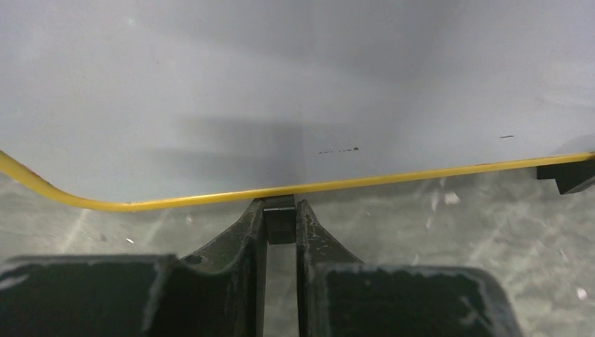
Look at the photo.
depth reading for the spot at pixel <530, 177> (meters): 0.18
depth reading for the spot at pixel <285, 202> (meters): 0.14
the spot at pixel <96, 144> ↔ the spot at pixel <289, 123> distance (meters): 0.08
viewer distance to the spot at pixel <289, 123> (meters): 0.12
the spot at pixel <136, 123> camera distance (meters): 0.11
the spot at pixel <19, 192>–the spot at pixel <136, 123> distance (meters): 0.08
depth offset the spot at pixel <19, 192> relative to the spot at pixel <96, 144> (meters): 0.02
camera-to-spot at pixel <289, 43> distance (meters): 0.10
